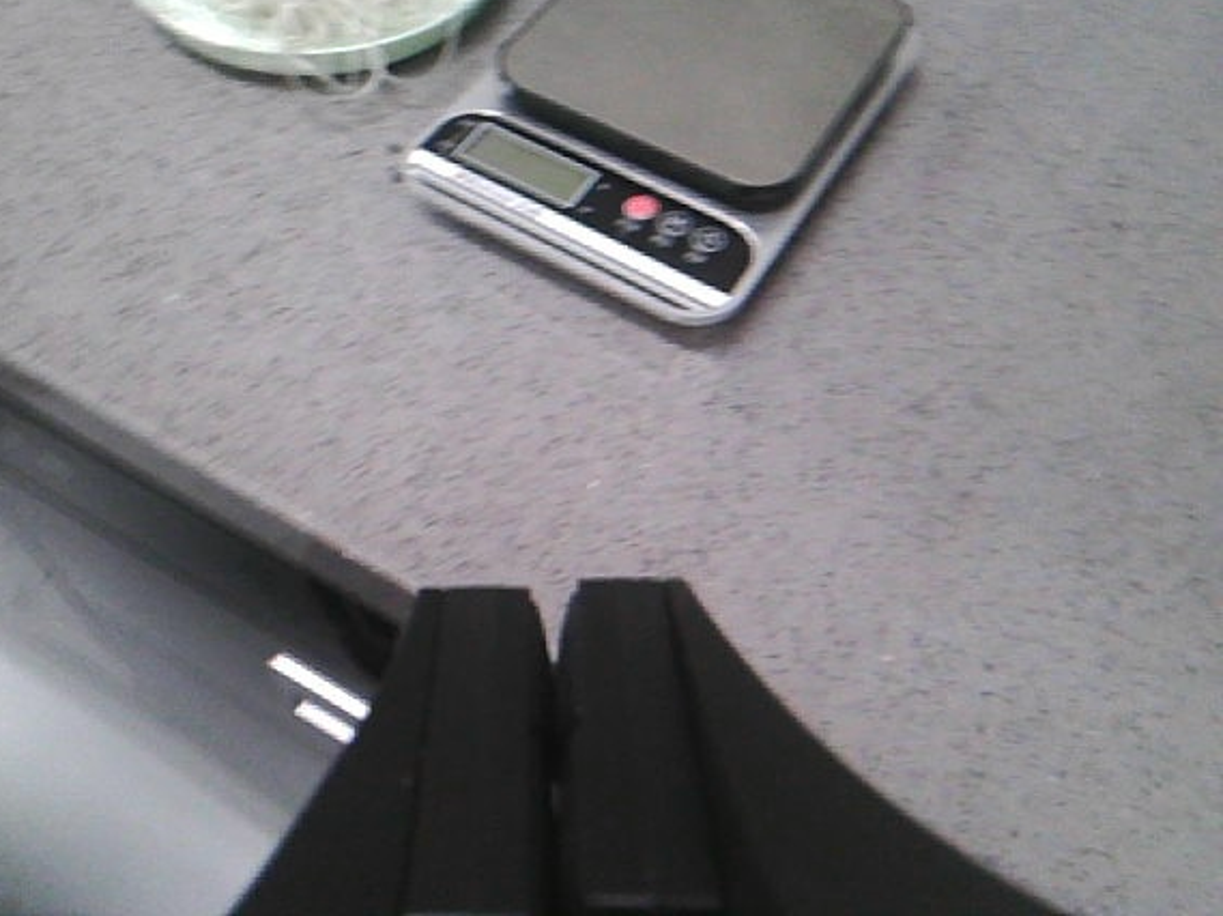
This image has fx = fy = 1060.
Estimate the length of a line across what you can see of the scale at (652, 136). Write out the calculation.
True span ≈ 14.2 cm
Opposite edges: (539, 11), (812, 206)
Span in the image = sqrt((812 - 539)^2 + (206 - 11)^2) = 335 px
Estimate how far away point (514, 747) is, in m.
0.082
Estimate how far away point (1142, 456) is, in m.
0.370
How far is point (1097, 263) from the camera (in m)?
0.423
